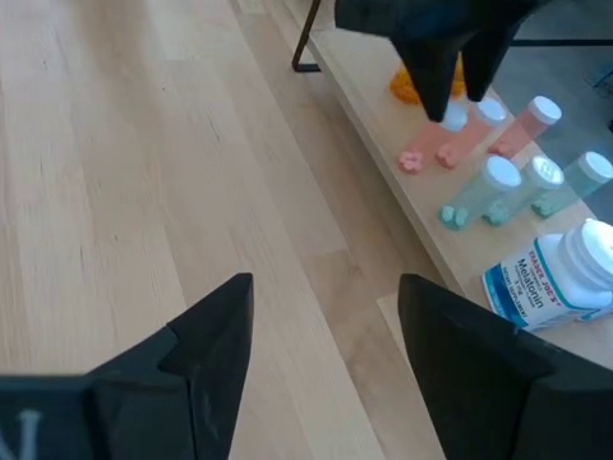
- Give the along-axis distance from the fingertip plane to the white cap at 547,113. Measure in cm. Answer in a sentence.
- In the gripper's forward direction, the gap from the tips to the white cap at 547,113 measures 26.2 centimetres.
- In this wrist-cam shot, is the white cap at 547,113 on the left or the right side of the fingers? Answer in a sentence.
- The white cap at 547,113 is positioned to the gripper's right.
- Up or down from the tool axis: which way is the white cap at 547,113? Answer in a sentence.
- To aim directly at the white cap at 547,113, the end effector must shift, in its own frame, up.
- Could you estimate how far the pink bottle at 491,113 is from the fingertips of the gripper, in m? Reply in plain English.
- Straight-line range from the fingertips to the pink bottle at 491,113: 0.280 metres.
